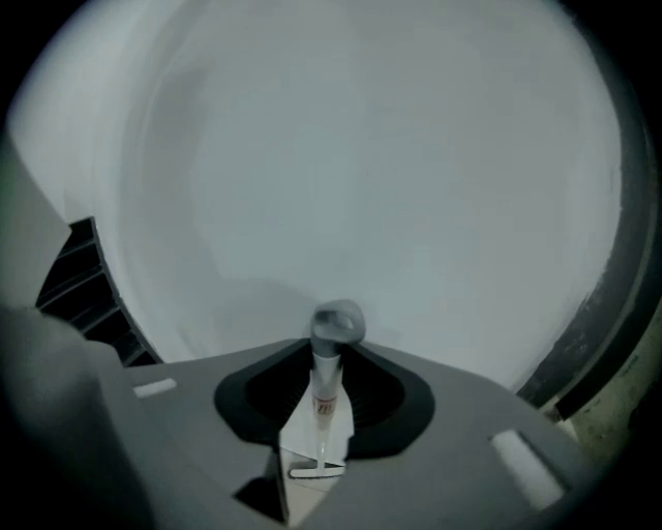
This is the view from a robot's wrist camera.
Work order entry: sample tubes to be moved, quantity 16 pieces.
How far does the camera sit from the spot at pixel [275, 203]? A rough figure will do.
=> The camera is separated from the spot at pixel [275, 203] by 0.07 m.
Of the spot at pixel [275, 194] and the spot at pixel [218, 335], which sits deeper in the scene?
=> Looking at the spot at pixel [275, 194] and the spot at pixel [218, 335], the one further back is the spot at pixel [218, 335].
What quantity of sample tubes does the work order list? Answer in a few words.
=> 16 pieces
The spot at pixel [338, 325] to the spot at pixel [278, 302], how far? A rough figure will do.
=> Measured point to point, the spot at pixel [338, 325] and the spot at pixel [278, 302] are 0.04 m apart.
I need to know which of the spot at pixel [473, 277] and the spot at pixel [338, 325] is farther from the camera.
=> Comparing the spot at pixel [473, 277] with the spot at pixel [338, 325], the object at greater depth is the spot at pixel [338, 325].
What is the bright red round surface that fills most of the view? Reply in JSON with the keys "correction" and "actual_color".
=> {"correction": "The large round surface is not bright red.", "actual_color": "pale grey or white"}
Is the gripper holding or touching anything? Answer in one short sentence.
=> It seems to be holding a slim, pale tube-like object with a rounded end.
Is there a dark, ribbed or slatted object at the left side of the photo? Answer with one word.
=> Yes
